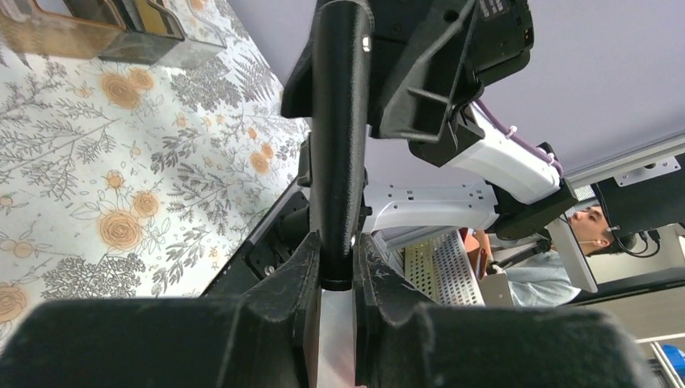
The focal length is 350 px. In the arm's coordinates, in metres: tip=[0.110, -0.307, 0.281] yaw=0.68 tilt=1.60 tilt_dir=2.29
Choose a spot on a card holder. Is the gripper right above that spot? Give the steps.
Card holder: at (44, 32)
Going straight down, the gripper lands at: (53, 360)
Error right in the picture ≈ -0.154 m
Error up in the picture ≈ 0.245 m
Picture right, in the arm's axes = (cos(yaw), sin(yaw)) = (cos(0.68), sin(0.68)) = (0.778, 0.629)
Picture up, in the arm's axes = (-sin(yaw), cos(yaw)) = (-0.629, 0.778)
Move = error right * picture right + error up * picture up = -0.154 * (0.778, 0.629) + 0.245 * (-0.629, 0.778) = (-0.274, 0.094) m
Target = tip + move = (0.110, -0.307) + (-0.274, 0.094) = (-0.164, -0.213) m
Distance to move = sqrt((-0.274)^2 + 0.094^2) = 0.290 m
Lined up (within 0.02 m)? 0.290 >= 0.02, so no
